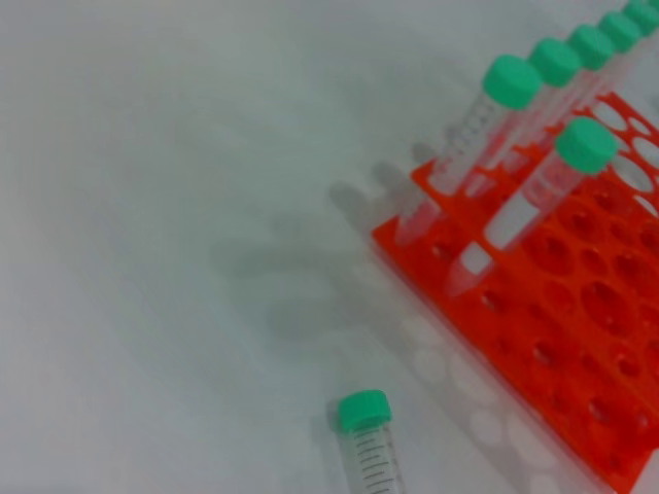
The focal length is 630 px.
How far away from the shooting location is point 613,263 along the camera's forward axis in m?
0.30

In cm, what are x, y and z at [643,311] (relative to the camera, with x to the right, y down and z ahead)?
(14.5, 2.8, 28.6)

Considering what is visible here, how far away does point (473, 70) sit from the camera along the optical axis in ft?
1.54

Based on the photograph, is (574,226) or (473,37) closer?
(574,226)

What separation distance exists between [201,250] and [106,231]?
4.1 cm

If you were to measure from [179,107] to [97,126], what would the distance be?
4.7 centimetres

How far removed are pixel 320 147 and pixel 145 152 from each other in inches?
3.91

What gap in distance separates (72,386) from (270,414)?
74 mm

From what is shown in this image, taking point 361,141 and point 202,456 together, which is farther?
point 361,141

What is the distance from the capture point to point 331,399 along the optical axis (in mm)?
264

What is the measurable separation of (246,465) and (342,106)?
0.759 ft

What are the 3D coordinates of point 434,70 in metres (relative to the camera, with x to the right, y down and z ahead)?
(0.079, -0.128, 0.451)

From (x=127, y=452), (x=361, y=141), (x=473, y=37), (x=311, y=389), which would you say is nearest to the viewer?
(x=127, y=452)

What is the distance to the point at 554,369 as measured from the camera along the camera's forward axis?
0.999 ft

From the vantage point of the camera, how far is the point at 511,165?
0.32 metres

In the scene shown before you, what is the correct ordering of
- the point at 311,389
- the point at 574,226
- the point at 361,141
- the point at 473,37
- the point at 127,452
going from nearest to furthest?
the point at 127,452 → the point at 311,389 → the point at 574,226 → the point at 361,141 → the point at 473,37

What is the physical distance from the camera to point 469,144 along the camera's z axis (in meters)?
0.26

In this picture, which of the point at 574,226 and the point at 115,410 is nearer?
the point at 115,410

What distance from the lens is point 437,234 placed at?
1.063 ft

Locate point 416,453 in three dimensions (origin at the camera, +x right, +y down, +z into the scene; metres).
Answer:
(0.039, 0.085, 0.264)

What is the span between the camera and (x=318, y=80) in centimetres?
39.4

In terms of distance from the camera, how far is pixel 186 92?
34.5 cm

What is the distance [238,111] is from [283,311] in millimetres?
129
